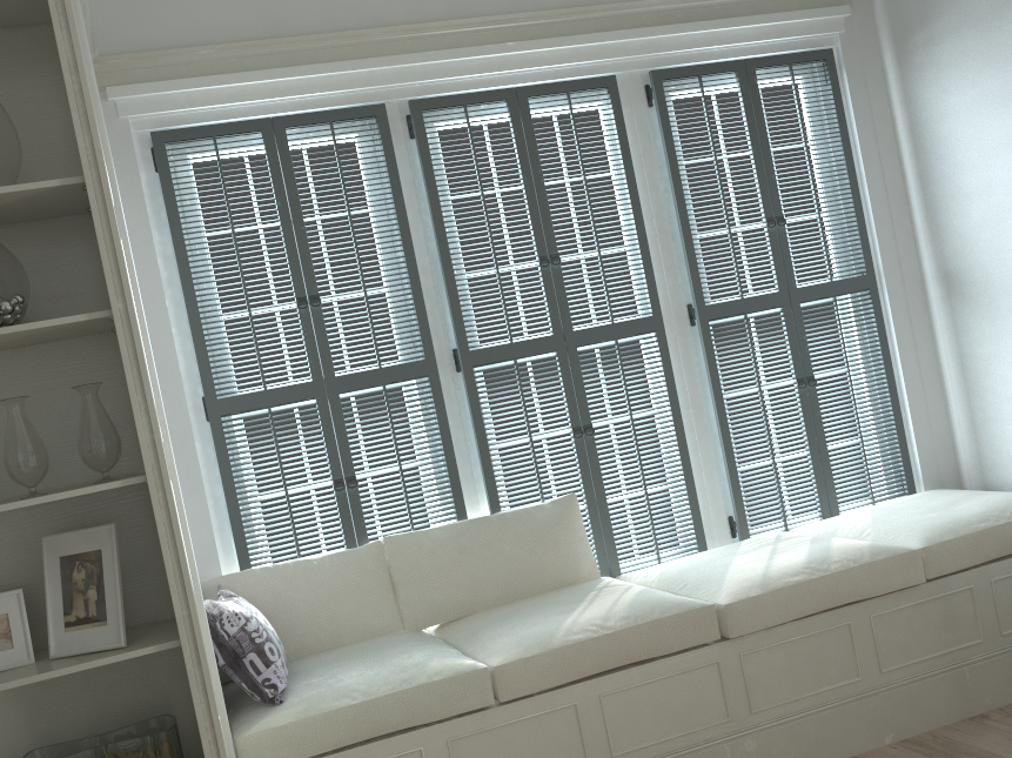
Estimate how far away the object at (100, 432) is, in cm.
266.9
